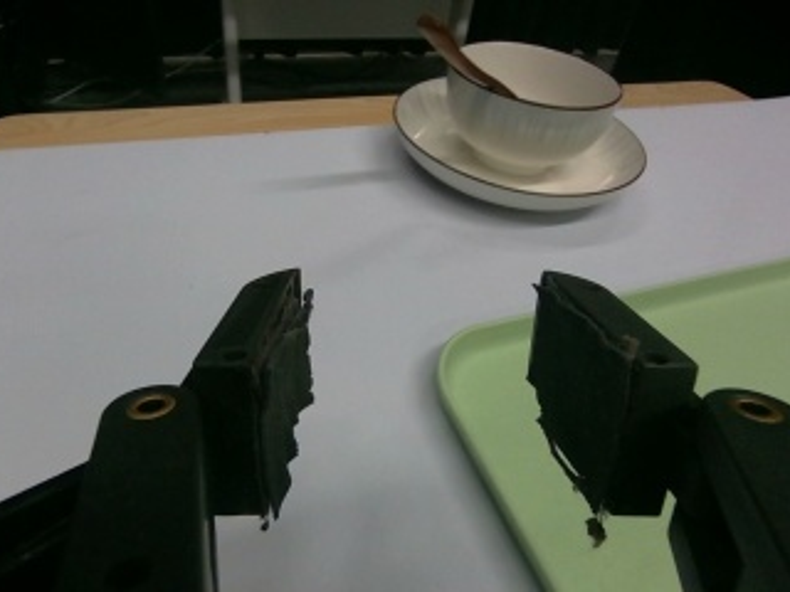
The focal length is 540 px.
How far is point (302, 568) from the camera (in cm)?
18.3
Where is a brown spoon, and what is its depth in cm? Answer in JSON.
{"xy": [433, 28], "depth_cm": 26.6}
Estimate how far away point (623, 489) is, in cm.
7.9
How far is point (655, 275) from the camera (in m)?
0.328
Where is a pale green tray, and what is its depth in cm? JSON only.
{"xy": [783, 326], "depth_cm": 30.0}
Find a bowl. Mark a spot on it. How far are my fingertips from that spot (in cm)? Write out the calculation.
Where the fingertips would meet: at (416, 331), depth ≈ 11.4 cm
Bowl: at (529, 131), depth ≈ 33.1 cm
Forward = object depth - fingertip depth = 33.1 - 11.4 = 21.7 cm
Right of the fingertips ≈ 8.9 cm
Down from the fingertips ≈ -10.9 cm
Straight-line distance = sqrt(forward^2 + right^2 + down^2) = sqrt(21.7^2 + 8.9^2 + (-10.9)^2) = 25.9 cm
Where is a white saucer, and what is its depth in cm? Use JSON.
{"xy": [593, 173], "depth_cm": 38.3}
